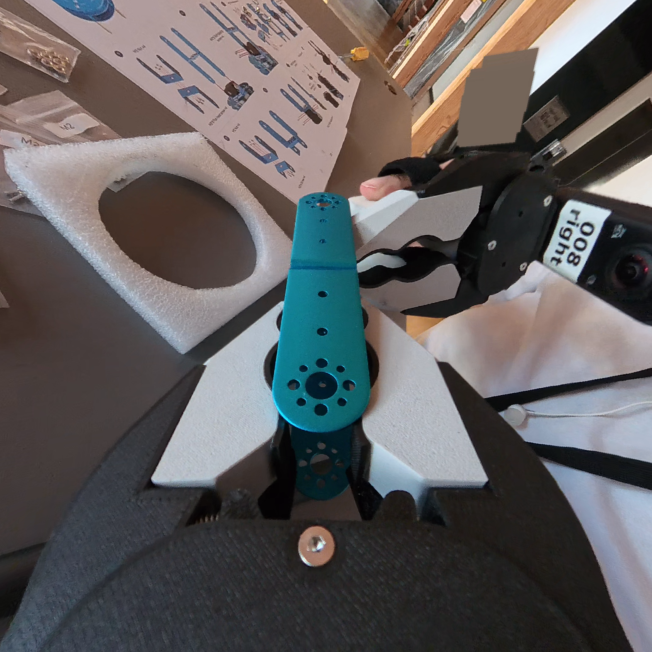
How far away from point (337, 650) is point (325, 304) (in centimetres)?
7.8

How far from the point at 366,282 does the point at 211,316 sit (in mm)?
85

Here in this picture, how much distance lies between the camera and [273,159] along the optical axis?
0.29 m

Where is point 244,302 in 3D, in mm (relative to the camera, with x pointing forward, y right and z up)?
(188, -49, 13)

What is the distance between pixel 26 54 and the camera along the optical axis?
18.3cm

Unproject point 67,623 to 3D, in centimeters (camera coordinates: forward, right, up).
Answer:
(4.2, -3.5, -4.1)

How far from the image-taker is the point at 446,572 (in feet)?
0.15

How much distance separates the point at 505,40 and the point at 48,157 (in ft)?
8.93

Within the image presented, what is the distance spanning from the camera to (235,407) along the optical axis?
0.08m

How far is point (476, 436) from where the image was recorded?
0.235 ft

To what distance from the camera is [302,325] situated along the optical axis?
94mm

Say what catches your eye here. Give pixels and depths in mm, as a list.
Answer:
- teal metal bracket (322, 280): 109 mm
- printed assembly sheet (196, 39): 280 mm

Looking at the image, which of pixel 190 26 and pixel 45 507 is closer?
pixel 45 507

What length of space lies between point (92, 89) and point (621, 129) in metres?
6.02

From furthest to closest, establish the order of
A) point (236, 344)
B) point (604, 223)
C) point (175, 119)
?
point (175, 119)
point (604, 223)
point (236, 344)

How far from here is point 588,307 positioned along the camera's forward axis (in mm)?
261

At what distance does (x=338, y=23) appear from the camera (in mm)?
610

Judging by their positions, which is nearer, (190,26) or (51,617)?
(51,617)
